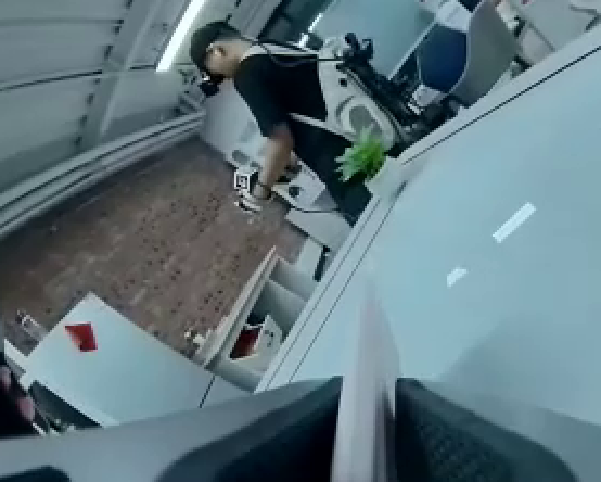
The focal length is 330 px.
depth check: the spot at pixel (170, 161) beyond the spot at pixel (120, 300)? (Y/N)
Y.
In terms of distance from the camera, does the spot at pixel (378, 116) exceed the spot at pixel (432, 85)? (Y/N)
N.
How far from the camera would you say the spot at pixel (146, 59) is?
298 cm.
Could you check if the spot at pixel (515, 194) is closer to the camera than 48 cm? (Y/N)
Y.
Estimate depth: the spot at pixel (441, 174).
35 cm.
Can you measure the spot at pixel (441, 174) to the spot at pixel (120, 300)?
268 cm.
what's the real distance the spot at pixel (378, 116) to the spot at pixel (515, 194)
75 cm.
